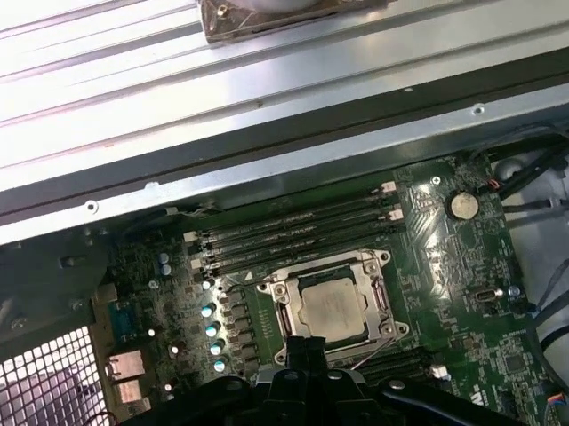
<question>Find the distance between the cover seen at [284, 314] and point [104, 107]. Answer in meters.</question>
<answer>0.234 meters</answer>
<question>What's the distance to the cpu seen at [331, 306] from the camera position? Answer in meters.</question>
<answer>0.258 meters</answer>
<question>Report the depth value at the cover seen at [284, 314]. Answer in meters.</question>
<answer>0.262 meters</answer>
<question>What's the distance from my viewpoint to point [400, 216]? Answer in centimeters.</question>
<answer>24.8 centimeters</answer>
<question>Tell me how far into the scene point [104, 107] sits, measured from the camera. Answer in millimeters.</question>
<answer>306 millimeters</answer>
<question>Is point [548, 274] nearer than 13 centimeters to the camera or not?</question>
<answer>no</answer>
